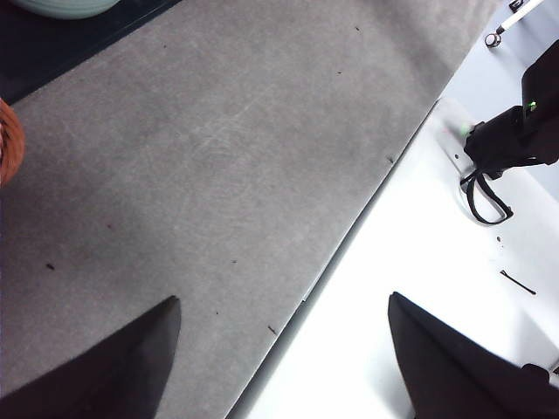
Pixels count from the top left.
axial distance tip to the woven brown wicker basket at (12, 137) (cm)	10
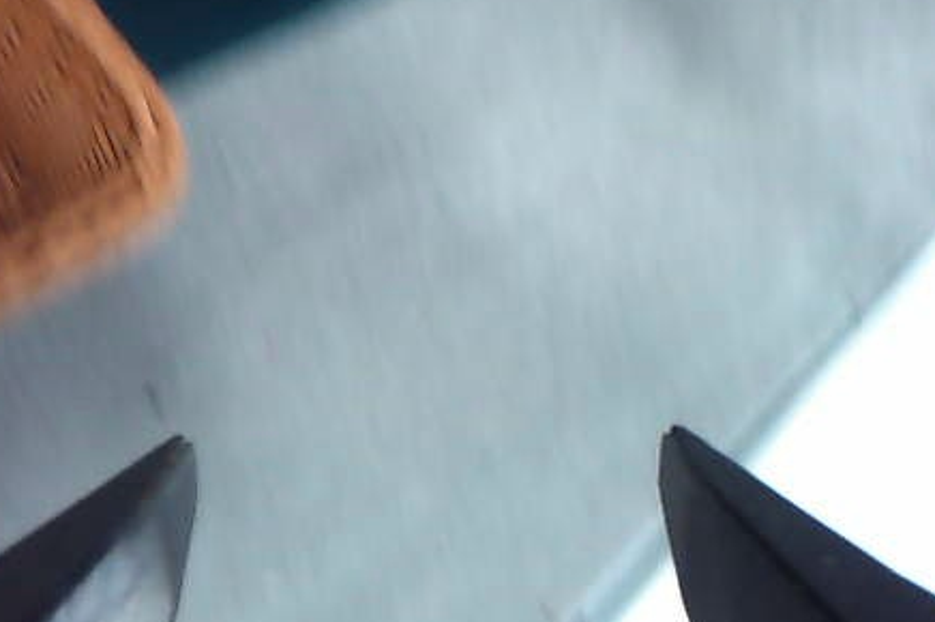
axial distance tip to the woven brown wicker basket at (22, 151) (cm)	20
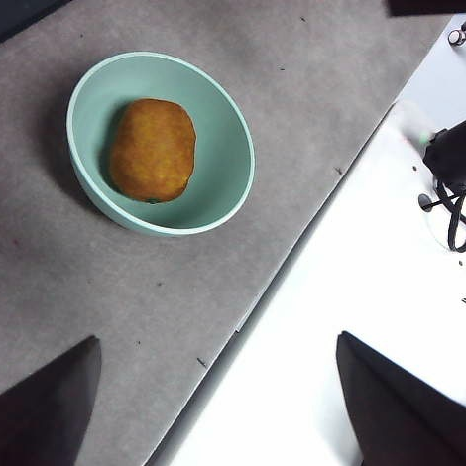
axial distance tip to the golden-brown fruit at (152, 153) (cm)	17
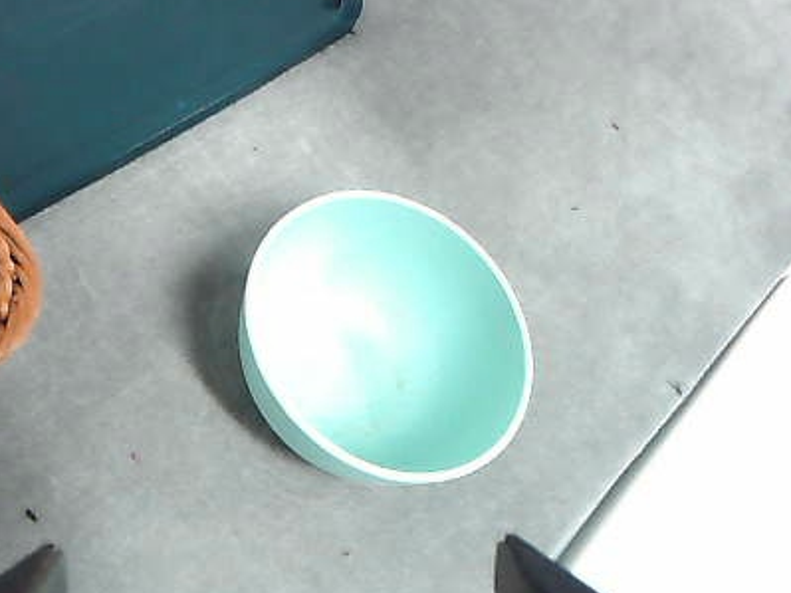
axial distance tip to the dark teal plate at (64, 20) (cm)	33
